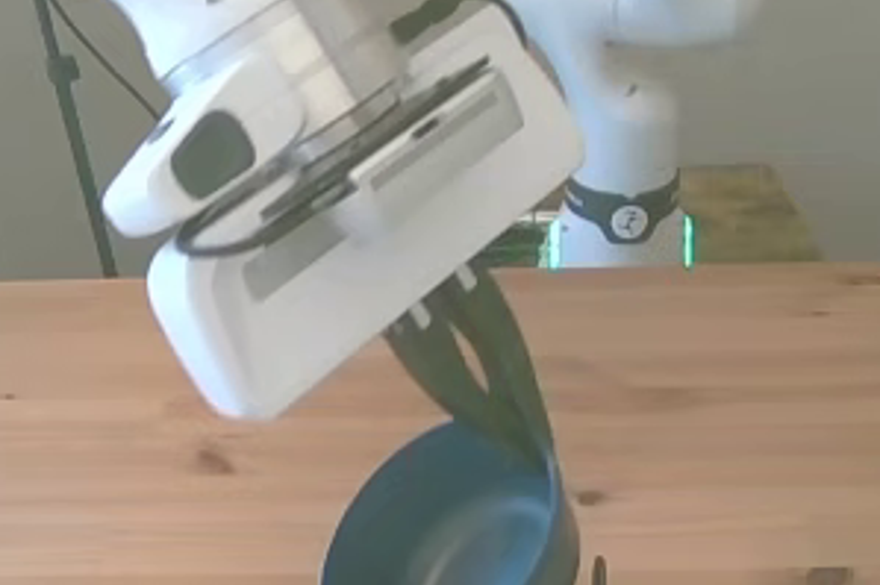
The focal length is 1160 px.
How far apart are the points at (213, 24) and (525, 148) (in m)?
0.145
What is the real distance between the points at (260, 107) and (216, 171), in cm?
2.8
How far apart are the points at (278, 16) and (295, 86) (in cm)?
2.5
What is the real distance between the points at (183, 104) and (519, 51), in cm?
14.5
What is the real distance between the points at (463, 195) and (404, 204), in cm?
2.8
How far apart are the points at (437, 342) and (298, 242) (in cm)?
7.4
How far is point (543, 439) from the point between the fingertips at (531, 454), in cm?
1.3
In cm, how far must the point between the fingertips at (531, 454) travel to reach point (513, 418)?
2.6
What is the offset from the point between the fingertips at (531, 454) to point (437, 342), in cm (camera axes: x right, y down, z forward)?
-4.1, -4.9, -3.7
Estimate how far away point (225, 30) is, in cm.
40.5
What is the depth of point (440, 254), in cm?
46.8
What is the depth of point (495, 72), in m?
0.481
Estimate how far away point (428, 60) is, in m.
0.468
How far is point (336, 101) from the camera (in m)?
0.418
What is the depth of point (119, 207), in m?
0.424
